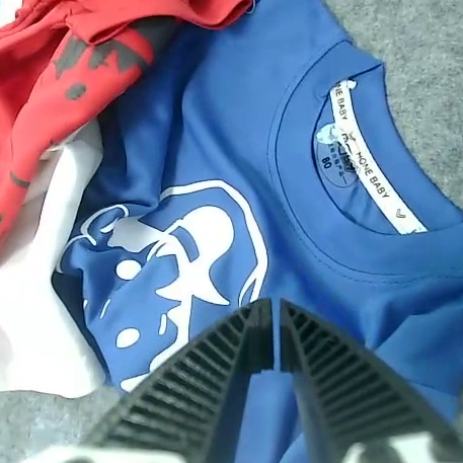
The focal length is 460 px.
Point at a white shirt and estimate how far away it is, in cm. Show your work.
Location: (36, 324)
Endpoints: (40, 163), (40, 391)
Apparent size = 391 − 163 = 228 px
Physical size ≈ 11.7 cm
Distance from the camera = focal length × physical size / apparent size = 460 × 11.7 / 228 = 23.6 cm
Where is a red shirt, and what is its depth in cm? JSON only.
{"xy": [66, 70], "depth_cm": 22.7}
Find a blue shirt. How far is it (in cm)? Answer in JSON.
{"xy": [279, 143], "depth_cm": 24.0}
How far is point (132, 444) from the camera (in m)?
0.080
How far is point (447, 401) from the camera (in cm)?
17.4
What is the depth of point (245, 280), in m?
0.207
